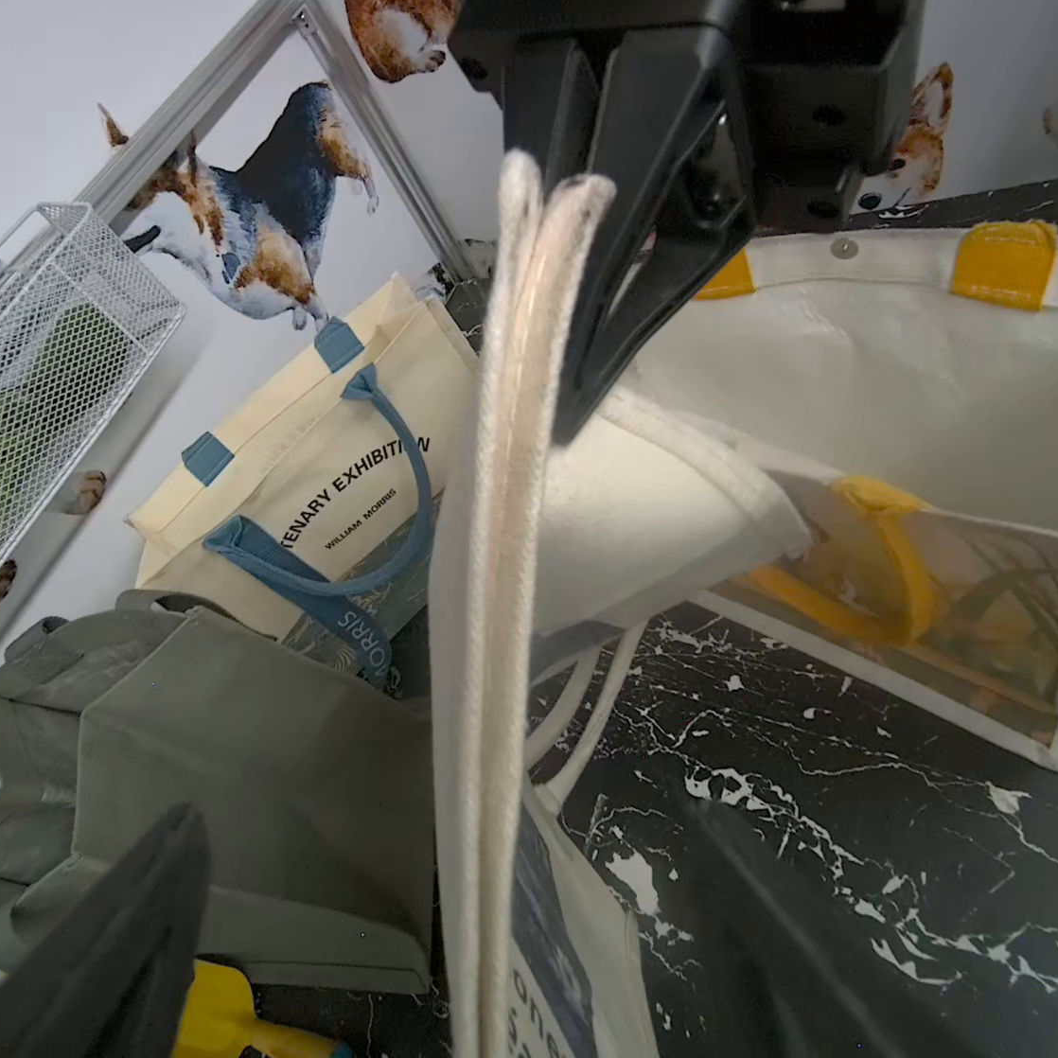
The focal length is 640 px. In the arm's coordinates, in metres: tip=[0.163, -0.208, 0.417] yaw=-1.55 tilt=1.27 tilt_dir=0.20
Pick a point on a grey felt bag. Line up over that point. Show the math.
Grey felt bag: pixel (139, 709)
Going straight down, the gripper lands at: (807, 1038)
Offset right in the image ≈ -0.284 m
Offset up in the image ≈ 0.135 m
Image right, in the arm's axes = (cos(yaw), sin(yaw)) = (cos(-1.55), sin(-1.55)) = (0.021, -1.000)
Image up, in the arm's axes = (-sin(yaw), cos(yaw)) = (1.000, 0.021)
Move = offset right * image right + offset up * image up = -0.284 * (0.021, -1.000) + 0.135 * (1.000, 0.021) = (0.129, 0.287) m
Goal = tip + move = (0.163, -0.208) + (0.129, 0.287) = (0.292, 0.079) m
Distance to move = sqrt(0.129^2 + 0.287^2) = 0.315 m
Lined up before moving (within 0.02 m)? 0.315 >= 0.02, so no
